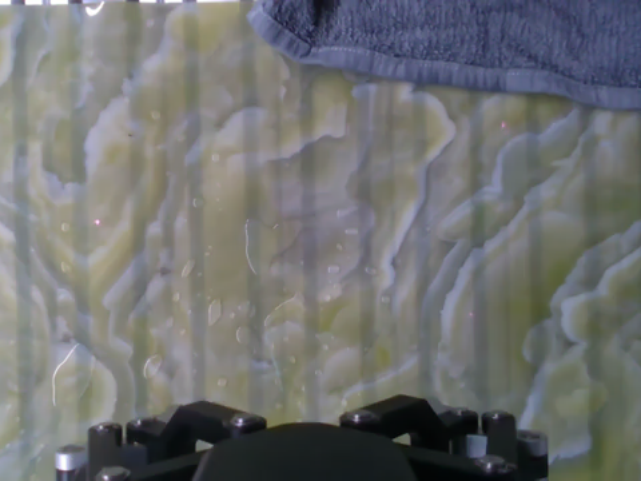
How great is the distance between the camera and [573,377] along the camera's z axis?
0.434 m

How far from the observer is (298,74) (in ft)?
1.398

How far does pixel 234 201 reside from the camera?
426mm

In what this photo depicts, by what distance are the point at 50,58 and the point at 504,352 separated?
38.0 cm

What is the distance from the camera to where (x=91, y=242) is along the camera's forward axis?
0.422 m

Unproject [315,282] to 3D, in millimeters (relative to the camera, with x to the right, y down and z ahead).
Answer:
(-3, 30, 428)

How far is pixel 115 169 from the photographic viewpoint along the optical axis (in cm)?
42.2

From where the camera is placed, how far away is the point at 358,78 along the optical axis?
42.8 centimetres

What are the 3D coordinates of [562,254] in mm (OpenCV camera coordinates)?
(173, 10, 433)

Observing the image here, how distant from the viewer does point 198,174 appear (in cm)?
42.4

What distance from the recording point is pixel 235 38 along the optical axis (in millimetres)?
424

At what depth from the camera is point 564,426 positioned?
434mm

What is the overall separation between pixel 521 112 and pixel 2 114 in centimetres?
36.5

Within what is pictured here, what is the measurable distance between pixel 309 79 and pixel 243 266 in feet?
0.461

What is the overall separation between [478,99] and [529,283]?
0.136m

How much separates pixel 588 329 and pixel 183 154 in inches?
12.32

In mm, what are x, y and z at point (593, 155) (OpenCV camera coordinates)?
(194, -60, 434)

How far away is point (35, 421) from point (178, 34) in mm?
289
